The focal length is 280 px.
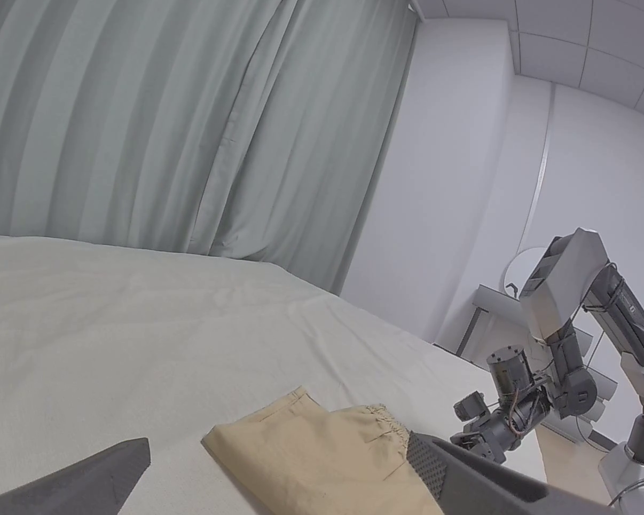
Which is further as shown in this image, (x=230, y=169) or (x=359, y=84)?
(x=359, y=84)

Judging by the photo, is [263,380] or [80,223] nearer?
[263,380]

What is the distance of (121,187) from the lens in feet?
2.944

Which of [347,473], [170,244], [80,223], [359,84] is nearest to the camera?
[347,473]

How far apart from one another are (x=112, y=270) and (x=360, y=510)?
793 millimetres

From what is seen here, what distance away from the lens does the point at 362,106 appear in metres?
1.862

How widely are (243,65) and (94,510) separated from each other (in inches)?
58.67

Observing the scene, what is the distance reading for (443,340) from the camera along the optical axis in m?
2.367

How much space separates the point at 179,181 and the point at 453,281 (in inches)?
81.08

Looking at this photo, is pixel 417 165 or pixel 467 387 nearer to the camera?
pixel 467 387

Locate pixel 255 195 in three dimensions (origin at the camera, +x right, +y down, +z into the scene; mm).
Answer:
(-336, -331, 1414)

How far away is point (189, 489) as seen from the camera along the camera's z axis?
17.8cm

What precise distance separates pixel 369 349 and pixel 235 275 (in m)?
0.608

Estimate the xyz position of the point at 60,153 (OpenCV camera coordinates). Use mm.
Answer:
(-870, -406, 681)

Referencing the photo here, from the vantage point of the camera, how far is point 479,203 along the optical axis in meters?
2.127

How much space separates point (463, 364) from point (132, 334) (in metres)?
1.076

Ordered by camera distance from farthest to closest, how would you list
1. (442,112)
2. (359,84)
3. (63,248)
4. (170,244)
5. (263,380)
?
(442,112)
(359,84)
(170,244)
(63,248)
(263,380)

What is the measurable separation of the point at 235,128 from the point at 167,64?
40.5 centimetres

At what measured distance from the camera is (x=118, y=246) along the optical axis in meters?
0.940

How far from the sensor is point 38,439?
0.446 ft

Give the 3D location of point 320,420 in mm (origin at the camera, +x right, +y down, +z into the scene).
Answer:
(4, 215, 330)

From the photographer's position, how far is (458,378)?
0.775m

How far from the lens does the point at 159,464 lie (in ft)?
0.623
